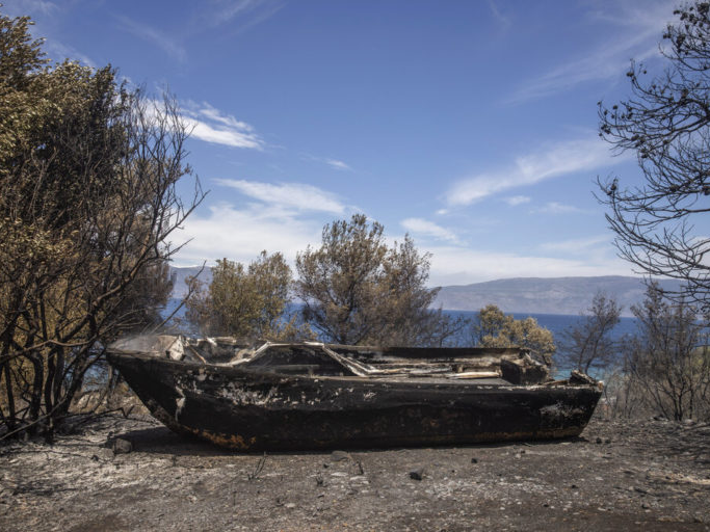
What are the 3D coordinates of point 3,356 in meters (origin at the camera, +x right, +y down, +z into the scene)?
(-3.81, 0.99, 5.23)

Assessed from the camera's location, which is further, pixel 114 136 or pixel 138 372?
pixel 114 136

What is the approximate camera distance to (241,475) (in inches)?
219

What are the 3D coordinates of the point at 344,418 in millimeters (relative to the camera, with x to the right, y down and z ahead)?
(-139, 1988, 6436)

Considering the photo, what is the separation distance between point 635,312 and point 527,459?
38.6ft

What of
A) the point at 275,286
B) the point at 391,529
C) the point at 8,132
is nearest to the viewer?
the point at 391,529

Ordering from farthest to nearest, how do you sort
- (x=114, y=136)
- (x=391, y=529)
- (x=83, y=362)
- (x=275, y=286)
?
1. (x=275, y=286)
2. (x=114, y=136)
3. (x=83, y=362)
4. (x=391, y=529)

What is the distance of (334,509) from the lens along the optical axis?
15.3ft

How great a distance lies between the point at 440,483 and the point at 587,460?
85.0 inches

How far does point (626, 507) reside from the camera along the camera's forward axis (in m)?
4.67

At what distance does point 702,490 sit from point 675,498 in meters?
0.45

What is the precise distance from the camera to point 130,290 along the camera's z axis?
7710mm

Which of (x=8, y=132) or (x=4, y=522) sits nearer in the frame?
(x=4, y=522)

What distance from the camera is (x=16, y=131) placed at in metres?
6.18

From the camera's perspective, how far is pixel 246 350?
8.26m

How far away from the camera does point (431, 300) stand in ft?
73.9

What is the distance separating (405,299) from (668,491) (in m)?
15.2

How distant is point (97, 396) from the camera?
42.6ft

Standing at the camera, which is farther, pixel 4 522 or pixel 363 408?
pixel 363 408

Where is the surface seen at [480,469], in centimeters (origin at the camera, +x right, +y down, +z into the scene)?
(148, 239, 586)

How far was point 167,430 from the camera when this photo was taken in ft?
24.5

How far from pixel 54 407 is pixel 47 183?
3.46 m

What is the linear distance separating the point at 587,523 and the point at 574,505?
1.45ft
